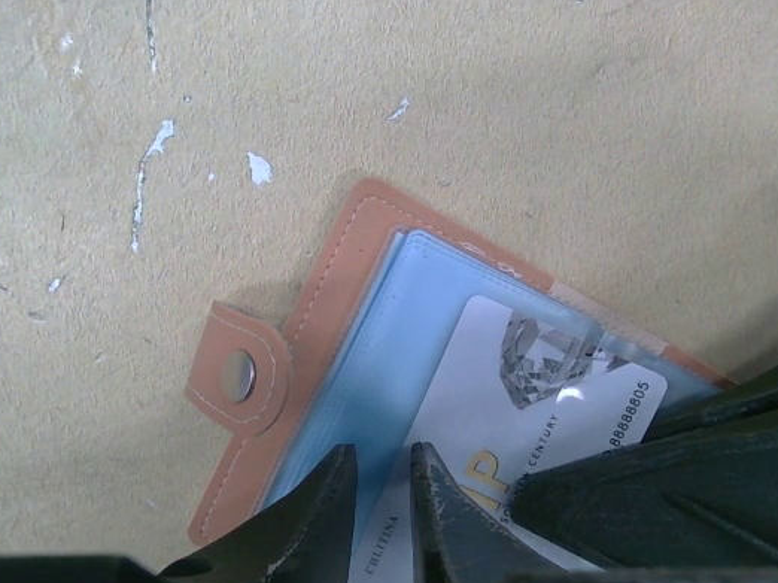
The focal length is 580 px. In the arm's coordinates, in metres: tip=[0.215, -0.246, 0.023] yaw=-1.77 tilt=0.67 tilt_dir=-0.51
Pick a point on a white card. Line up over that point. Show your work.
White card: at (528, 397)
Where the gripper would land: (381, 453)
Offset right in the image ≈ 0.038 m
Offset up in the image ≈ 0.015 m
Image right, in the arm's axes = (cos(yaw), sin(yaw)) = (cos(-1.77), sin(-1.77)) = (-0.198, -0.980)
Image up, in the arm's axes = (-sin(yaw), cos(yaw)) = (0.980, -0.198)
Move = offset right × image right + offset up × image up = 0.038 × (-0.198, -0.980) + 0.015 × (0.980, -0.198) = (0.007, -0.040) m
Goal = tip + move = (0.215, -0.246) + (0.007, -0.040) = (0.222, -0.286) m
Length of the move = √(0.007² + (-0.040)²) = 0.041 m
Lined up before moving (within 0.02 m)? 0.041 ≥ 0.02, so no
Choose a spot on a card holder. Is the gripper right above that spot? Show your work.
Card holder: at (392, 245)
Where the gripper would land: (381, 453)
Offset right in the image ≈ 0.004 m
Offset up in the image ≈ 0.053 m
Image right, in the arm's axes = (cos(yaw), sin(yaw)) = (cos(-1.77), sin(-1.77)) = (-0.198, -0.980)
Image up, in the arm's axes = (-sin(yaw), cos(yaw)) = (0.980, -0.198)
Move = offset right × image right + offset up × image up = 0.004 × (-0.198, -0.980) + 0.053 × (0.980, -0.198) = (0.051, -0.014) m
Goal = tip + move = (0.215, -0.246) + (0.051, -0.014) = (0.266, -0.260) m
Length of the move = √(0.051² + (-0.014)²) = 0.053 m
Lined up (within 0.02 m)? 0.053 ≥ 0.02, so no
